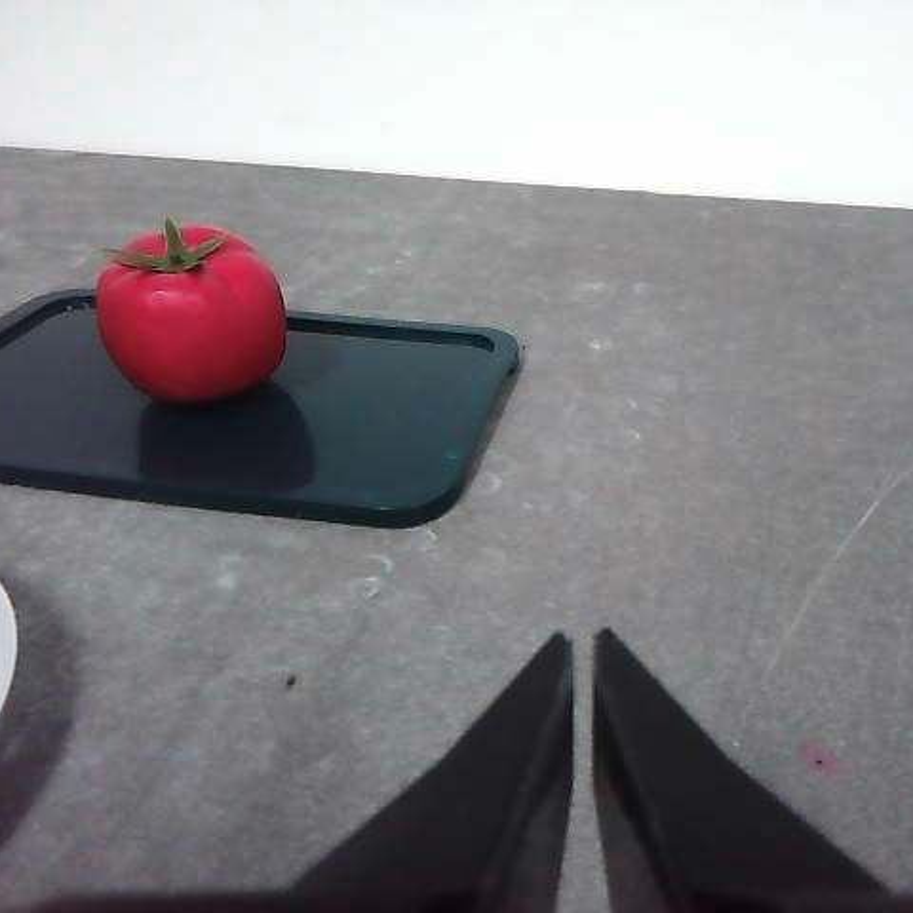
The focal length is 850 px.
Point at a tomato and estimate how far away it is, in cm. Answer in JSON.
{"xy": [193, 324], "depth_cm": 35.1}
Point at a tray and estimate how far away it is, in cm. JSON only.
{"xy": [366, 427], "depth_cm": 37.8}
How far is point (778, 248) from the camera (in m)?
0.59
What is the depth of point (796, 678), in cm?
27.2
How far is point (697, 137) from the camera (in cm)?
66.4
